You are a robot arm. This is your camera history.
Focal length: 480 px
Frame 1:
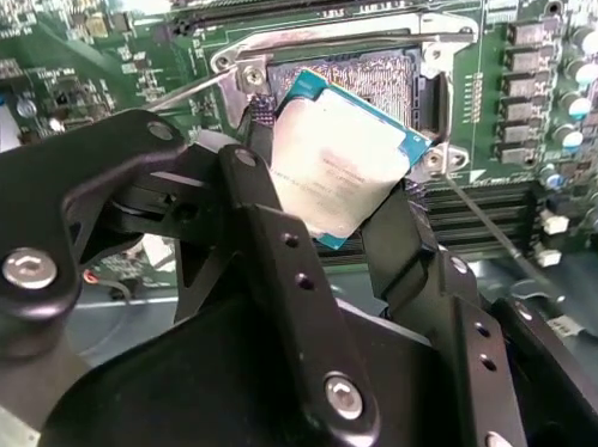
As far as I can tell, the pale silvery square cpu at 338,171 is 147 mm from the camera.
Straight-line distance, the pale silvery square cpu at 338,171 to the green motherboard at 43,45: 130 mm.
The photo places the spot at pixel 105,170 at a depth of 84 mm.
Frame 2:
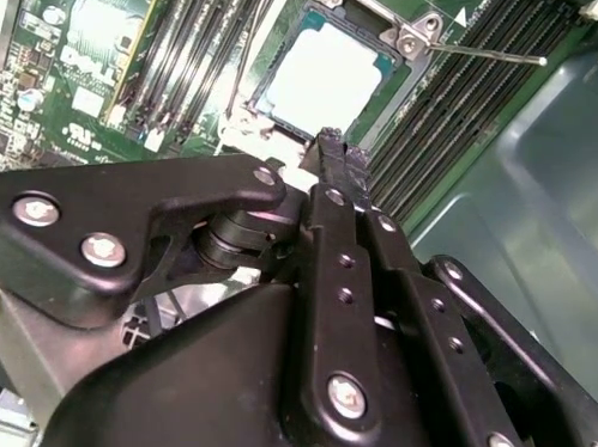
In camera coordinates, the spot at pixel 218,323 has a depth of 74 mm.
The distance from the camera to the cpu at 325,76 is 213 mm.
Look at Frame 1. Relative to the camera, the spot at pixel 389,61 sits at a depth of 181 mm.
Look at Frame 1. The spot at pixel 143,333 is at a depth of 242 mm.
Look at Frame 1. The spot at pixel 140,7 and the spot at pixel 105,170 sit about 117 mm from each other.
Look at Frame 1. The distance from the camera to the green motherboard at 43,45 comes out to 182 mm.
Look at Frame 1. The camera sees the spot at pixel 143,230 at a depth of 102 mm.
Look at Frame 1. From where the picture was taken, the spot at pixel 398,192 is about 149 mm away.
